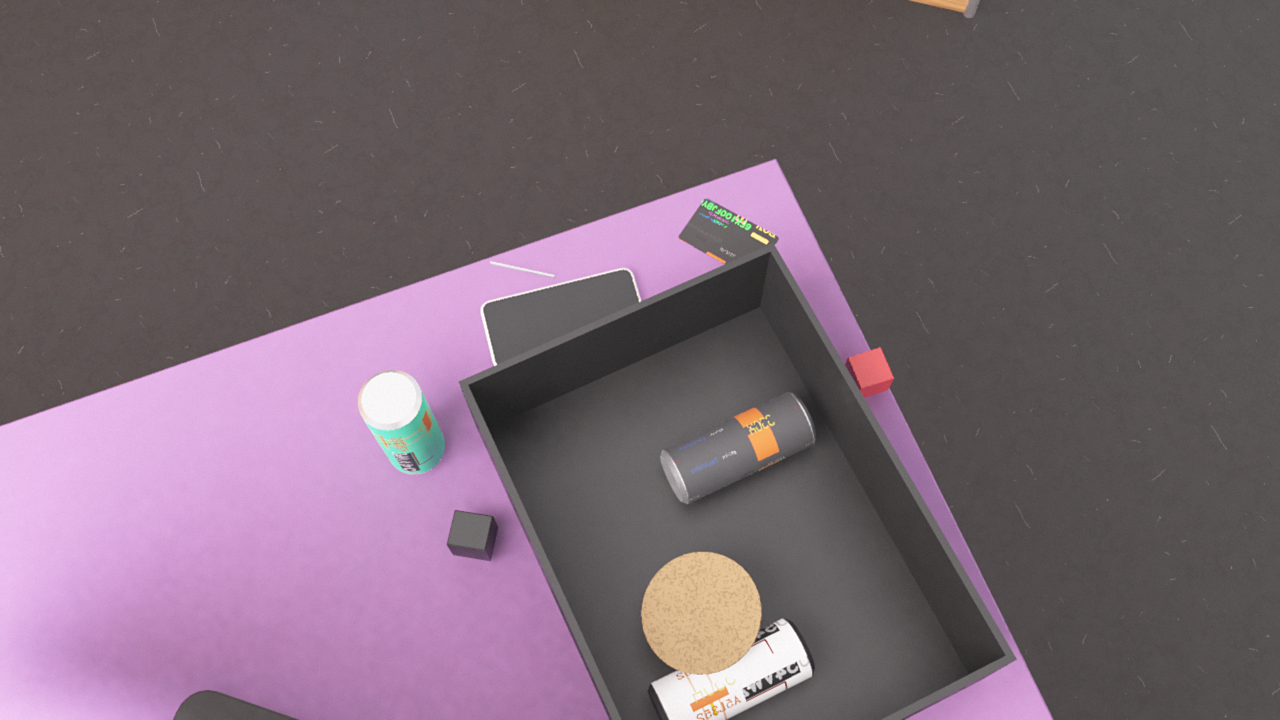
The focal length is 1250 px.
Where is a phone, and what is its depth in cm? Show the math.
Location: (554, 311)
Edge pixels: (487, 334), (632, 273)
Size in pixels = √((632 − 487)² + (334 − 273)²) = 157 px
True size ≈ 15.2 cm
Depth = focal length × true size / size in pixels = 1250 × 15.2 / 157 = 121.0 cm
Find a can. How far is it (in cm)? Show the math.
Location: (738, 447)
Edge pixels: (668, 480), (809, 414)
Size in pixels = √((809 − 668)² + (480 − 414)²) = 156 px
True size ≈ 13.9 cm
Depth = focal length × true size / size in pixels = 1250 × 13.9 / 156 = 111.4 cm
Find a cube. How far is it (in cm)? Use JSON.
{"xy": [870, 372], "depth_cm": 115.0}
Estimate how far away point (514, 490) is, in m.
1.02
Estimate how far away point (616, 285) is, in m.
1.21
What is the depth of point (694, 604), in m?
1.05
